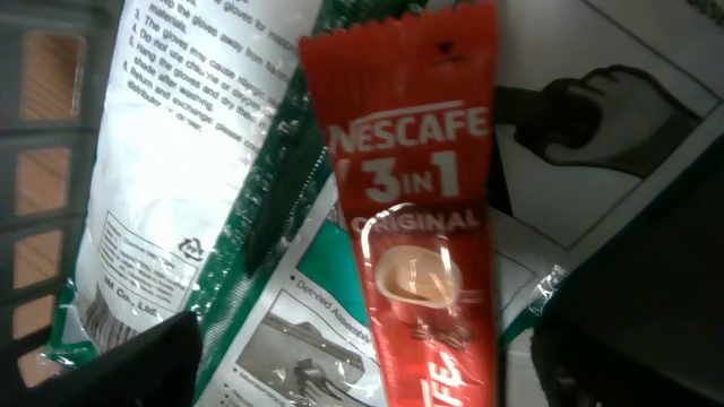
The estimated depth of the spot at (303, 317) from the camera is 0.11 m.
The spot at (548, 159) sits 0.08 m from the camera.
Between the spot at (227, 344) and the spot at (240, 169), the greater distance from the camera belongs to the spot at (227, 344).
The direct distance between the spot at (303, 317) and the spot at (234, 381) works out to 0.04 m.
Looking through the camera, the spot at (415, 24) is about 0.07 m away.
